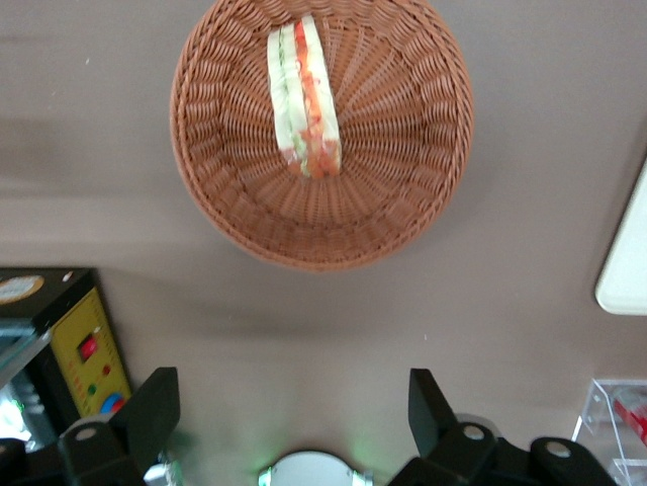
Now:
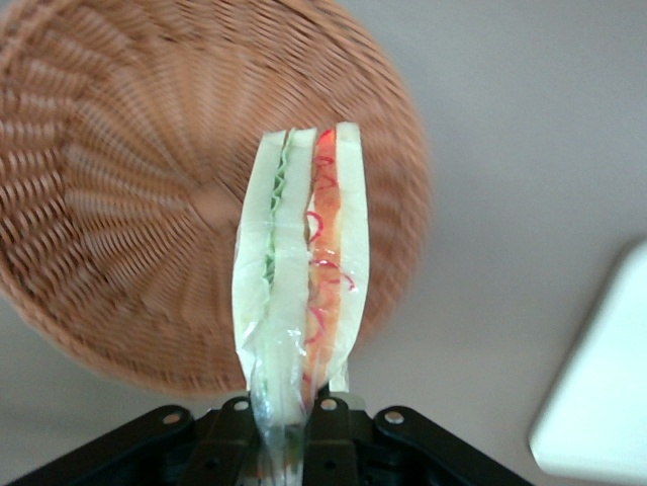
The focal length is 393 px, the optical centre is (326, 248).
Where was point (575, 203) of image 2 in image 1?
[608, 80]
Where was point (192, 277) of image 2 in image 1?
[312, 192]
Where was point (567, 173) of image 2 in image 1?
[597, 56]
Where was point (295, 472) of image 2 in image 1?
moved
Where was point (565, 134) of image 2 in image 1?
[591, 22]
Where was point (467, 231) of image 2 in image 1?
[514, 122]
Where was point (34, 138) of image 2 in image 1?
[206, 112]
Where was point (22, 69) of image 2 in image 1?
[200, 68]
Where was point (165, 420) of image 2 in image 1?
on the gripper
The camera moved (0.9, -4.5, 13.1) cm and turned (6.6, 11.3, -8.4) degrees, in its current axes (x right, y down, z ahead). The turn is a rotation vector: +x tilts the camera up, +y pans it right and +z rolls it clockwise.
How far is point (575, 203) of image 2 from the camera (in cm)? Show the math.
Same point in image 1: (608, 80)
Lens distortion: small
Without the rotation = (608, 80) rotated by (-6.6, -11.3, 8.4) degrees = (512, 177)
Parallax in x = 512 - 575 = -63 px
Pixels from centre = 512 - 326 = 186 px
Depth = (focal length * move right - pixels from centre * move ahead) / parallax = (393 * 0.9 - 186 * 13.1) / (-63) = (353.7 - 2436.6) / (-63) = -2082.9 / (-63) = 33.1 cm
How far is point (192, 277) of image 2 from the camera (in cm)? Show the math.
Same point in image 1: (312, 192)
Lens distortion: small
Without the rotation = (312, 192) rotated by (-6.6, -11.3, 8.4) degrees = (239, 230)
Parallax in x = 239 - 192 = 47 px
Pixels from centre = 239 - 326 = -87 px
Depth = (focal length * move right - pixels from centre * move ahead) / parallax = (393 * 0.9 - (-87) * 13.1) / 47 = (353.7 - (-1139.7)) / 47 = 1493.4 / 47 = 31.8 cm
